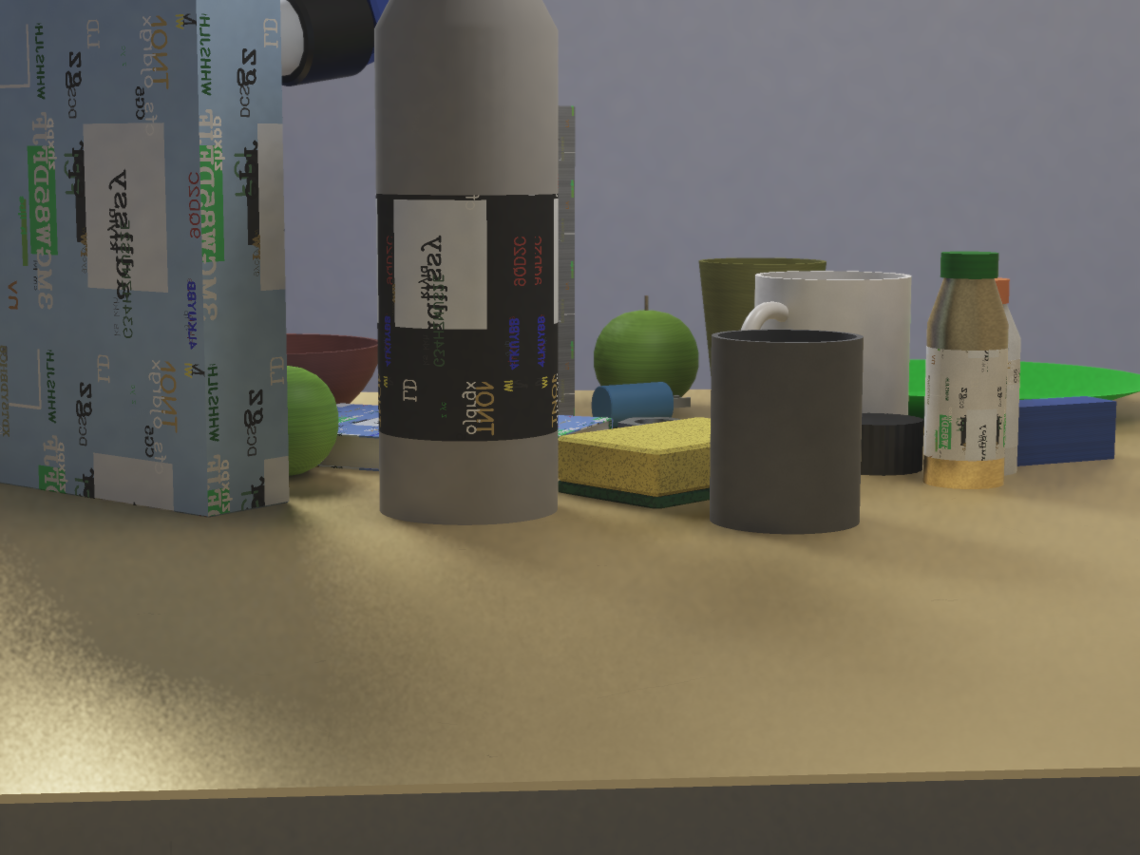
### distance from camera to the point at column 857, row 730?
60.7cm

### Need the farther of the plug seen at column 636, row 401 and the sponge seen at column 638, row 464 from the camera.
the plug

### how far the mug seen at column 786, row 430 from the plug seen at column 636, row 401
36.6cm

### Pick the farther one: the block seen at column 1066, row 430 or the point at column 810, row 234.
the point at column 810, row 234

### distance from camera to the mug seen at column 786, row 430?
91.4cm

